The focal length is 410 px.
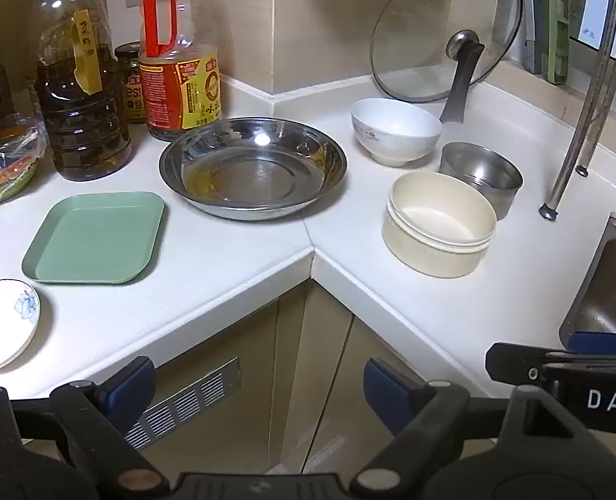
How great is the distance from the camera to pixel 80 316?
311 millimetres

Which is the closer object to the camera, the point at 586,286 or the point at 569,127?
the point at 586,286

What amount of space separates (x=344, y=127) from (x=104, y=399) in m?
0.578

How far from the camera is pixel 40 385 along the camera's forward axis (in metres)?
0.256

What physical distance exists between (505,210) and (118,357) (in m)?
0.456

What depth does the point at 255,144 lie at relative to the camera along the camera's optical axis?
0.524 metres

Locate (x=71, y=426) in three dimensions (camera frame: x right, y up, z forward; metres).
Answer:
(-0.047, -0.036, 0.066)

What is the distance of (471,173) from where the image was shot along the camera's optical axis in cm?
52.4

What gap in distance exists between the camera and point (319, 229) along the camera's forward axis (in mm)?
424

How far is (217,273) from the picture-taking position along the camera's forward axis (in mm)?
365

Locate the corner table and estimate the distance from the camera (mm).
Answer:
[247, 267], 373 mm

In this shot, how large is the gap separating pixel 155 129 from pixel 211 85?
0.340ft

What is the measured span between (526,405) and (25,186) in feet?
1.895

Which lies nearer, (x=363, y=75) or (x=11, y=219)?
(x=11, y=219)

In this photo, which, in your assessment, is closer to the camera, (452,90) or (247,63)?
(247,63)

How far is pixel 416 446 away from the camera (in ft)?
0.224

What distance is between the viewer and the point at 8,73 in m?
0.484

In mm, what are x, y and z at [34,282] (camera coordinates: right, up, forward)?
(-264, -30, 332)
